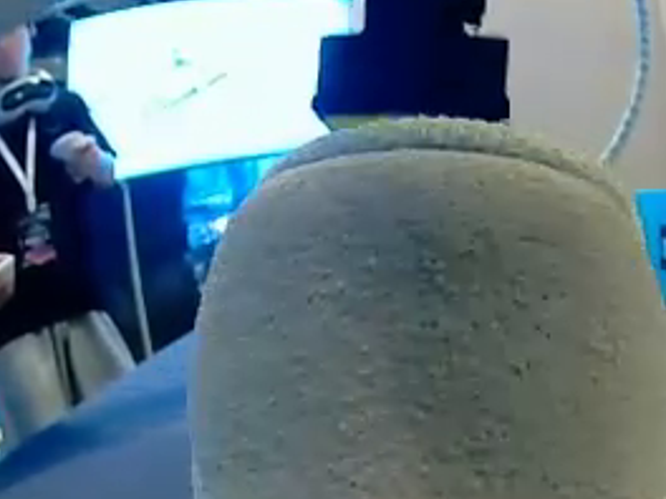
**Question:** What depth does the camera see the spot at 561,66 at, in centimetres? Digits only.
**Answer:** 172.3

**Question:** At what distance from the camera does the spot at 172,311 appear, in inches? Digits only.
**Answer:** 81.8

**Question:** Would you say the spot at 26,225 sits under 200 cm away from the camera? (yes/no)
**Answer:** Yes

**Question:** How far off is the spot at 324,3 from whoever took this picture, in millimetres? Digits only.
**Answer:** 1885

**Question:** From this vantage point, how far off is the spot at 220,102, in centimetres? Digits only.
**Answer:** 184.7

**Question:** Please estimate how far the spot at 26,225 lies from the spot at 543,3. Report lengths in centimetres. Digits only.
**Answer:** 176.3

